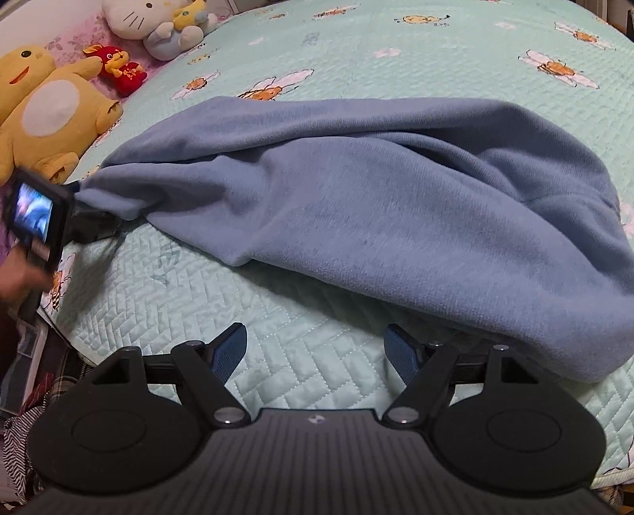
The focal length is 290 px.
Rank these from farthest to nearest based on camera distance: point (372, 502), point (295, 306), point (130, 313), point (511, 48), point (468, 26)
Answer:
1. point (468, 26)
2. point (511, 48)
3. point (130, 313)
4. point (295, 306)
5. point (372, 502)

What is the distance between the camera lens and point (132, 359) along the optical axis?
74 mm

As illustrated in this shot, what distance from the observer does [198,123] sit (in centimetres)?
30.4

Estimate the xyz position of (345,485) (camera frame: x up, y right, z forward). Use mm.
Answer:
(-38, 5, 39)

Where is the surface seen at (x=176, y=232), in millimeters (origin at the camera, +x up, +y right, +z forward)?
(31, -160, 307)

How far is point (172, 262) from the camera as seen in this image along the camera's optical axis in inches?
11.75

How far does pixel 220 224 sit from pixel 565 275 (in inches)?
11.42

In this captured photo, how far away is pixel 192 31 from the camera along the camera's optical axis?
3.276 feet

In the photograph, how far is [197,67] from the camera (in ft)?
2.441

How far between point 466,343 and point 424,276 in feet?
0.206

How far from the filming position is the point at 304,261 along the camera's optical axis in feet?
0.630

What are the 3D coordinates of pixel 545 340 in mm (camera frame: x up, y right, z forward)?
(-40, 114, 111)

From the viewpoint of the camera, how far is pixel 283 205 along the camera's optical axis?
0.229 meters

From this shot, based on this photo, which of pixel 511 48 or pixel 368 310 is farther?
pixel 511 48

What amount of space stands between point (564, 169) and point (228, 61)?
2.680 feet

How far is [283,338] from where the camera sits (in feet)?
0.703

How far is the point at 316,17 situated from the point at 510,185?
2.922ft

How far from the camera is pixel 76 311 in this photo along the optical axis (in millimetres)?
317

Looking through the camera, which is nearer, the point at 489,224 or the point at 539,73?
the point at 489,224

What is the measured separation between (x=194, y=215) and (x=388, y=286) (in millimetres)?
238

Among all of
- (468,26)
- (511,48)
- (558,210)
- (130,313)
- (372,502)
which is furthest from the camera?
(468,26)

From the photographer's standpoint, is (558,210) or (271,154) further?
(271,154)

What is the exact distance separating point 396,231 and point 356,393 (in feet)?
0.352
